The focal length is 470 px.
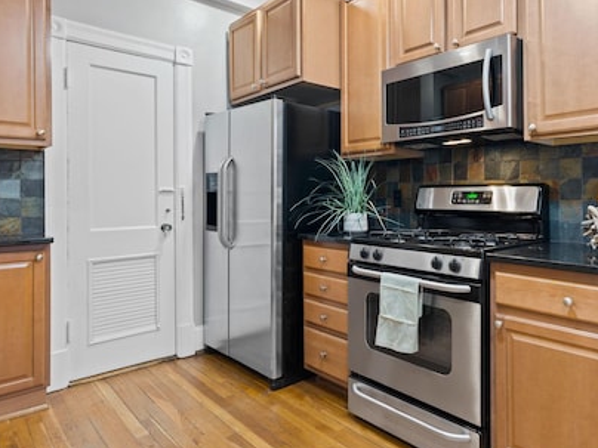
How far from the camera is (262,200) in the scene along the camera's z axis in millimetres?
2802

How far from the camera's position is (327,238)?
2.59 m

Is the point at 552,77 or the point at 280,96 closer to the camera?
the point at 552,77

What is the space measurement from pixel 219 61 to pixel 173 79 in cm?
41

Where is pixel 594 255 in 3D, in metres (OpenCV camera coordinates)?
(1.10, 0.12, 1.63)

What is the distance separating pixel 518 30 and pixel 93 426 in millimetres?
2727

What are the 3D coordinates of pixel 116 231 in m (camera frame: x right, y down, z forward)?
(-1.14, 0.04, 3.18)

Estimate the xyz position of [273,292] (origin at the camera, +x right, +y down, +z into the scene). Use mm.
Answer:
(-135, 388, 2790)

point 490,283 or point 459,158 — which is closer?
point 490,283

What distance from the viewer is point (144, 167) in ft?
10.7

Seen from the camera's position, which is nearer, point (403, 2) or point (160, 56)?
point (403, 2)

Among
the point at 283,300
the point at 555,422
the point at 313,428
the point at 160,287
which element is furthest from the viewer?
the point at 160,287

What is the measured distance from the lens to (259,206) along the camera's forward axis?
283cm

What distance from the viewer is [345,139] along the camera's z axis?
2837 millimetres

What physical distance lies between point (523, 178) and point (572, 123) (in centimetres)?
54

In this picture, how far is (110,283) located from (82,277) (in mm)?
167

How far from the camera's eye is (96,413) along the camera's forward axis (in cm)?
265

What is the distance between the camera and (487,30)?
1986 mm

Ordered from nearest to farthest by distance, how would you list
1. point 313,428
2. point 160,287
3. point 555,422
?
point 555,422, point 313,428, point 160,287

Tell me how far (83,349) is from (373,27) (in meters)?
2.60

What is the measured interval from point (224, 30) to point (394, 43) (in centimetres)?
163

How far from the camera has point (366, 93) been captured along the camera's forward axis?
105 inches

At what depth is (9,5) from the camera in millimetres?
2465
